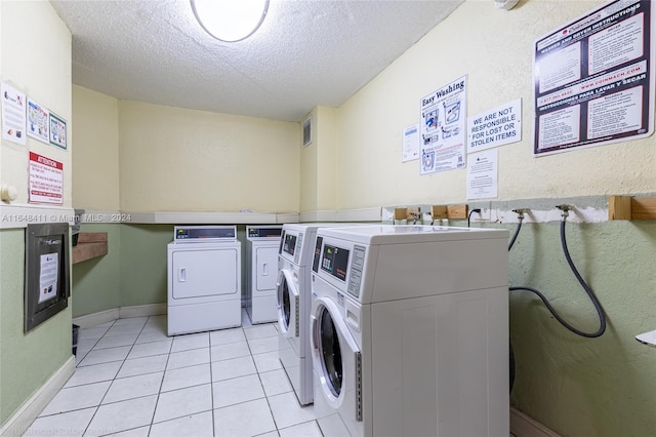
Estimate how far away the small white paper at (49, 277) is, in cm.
182.3
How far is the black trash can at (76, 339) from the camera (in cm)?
236.7
